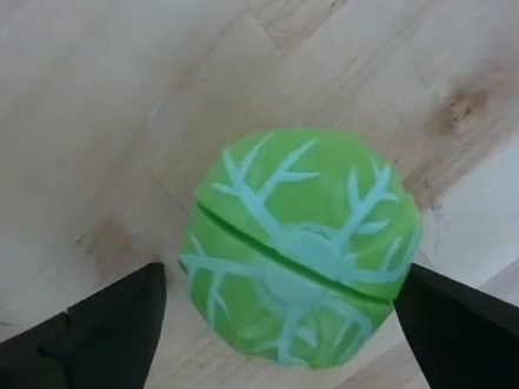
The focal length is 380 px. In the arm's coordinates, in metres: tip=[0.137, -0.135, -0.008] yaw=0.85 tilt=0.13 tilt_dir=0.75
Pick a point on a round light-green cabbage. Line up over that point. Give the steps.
Round light-green cabbage: at (298, 246)
Going straight down, the gripper lands at: (282, 281)
Gap right in the image ~ -0.003 m
Gap up in the image ~ 0.025 m
Image right, in the arm's axes = (cos(yaw), sin(yaw)) = (cos(0.85), sin(0.85)) = (0.660, 0.751)
Image up, in the arm's axes = (-sin(yaw), cos(yaw)) = (-0.751, 0.660)
Move = gap right * image right + gap up * image up = -0.003 * (0.660, 0.751) + 0.025 * (-0.751, 0.660) = (-0.021, 0.014) m
New position = tip + move = (0.137, -0.135) + (-0.021, 0.014) = (0.116, -0.121) m
Length of the move = sqrt((-0.021)**2 + 0.014**2) = 0.025 m
Lined up before the move (within 0.02 m)? 0.025 >= 0.02, so no
